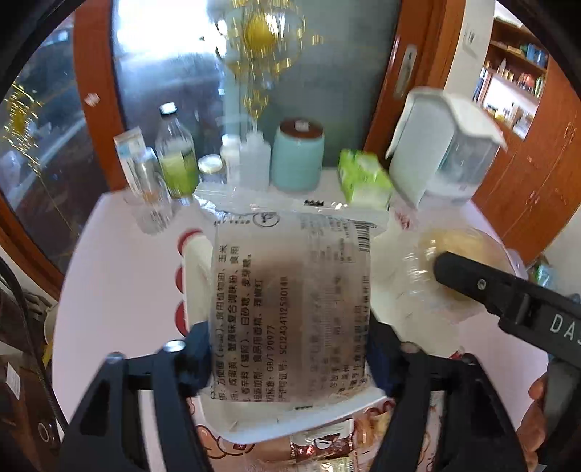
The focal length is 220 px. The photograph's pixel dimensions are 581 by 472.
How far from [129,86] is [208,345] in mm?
509

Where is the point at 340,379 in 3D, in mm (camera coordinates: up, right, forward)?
(-52, 20, 75)

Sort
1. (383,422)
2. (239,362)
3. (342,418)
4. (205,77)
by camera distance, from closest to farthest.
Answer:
(239,362) < (383,422) < (342,418) < (205,77)

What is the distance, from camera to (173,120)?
0.998 ft

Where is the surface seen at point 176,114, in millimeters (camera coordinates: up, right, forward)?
(230, -196, 303)

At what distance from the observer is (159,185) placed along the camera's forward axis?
0.380 metres

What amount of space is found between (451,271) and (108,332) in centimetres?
42.5

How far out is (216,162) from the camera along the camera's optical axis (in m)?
0.418

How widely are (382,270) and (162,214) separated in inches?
16.88

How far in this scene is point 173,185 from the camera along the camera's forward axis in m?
0.382

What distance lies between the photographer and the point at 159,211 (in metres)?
0.387

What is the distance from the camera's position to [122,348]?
0.240 meters

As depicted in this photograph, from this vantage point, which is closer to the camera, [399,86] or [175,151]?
[175,151]

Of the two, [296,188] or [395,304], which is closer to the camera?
[395,304]

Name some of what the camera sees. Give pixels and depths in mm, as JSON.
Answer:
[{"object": "teal canister", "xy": [298, 156], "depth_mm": 406}, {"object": "white storage box", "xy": [443, 145], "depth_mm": 338}, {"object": "white tray", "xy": [198, 269], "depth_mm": 289}, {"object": "green tissue pack", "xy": [363, 178], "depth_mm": 431}]

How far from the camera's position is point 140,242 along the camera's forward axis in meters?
0.358

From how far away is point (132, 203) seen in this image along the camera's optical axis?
41.4 cm

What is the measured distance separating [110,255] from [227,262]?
0.410 m
